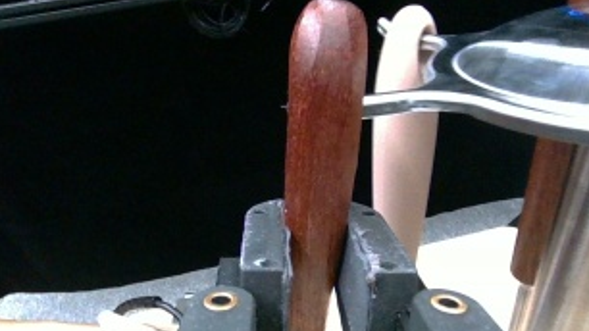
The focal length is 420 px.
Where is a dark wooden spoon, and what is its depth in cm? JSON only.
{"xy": [322, 137], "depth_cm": 7.9}
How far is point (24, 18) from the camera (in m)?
0.838
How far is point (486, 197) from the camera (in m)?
1.413
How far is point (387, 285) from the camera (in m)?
0.071
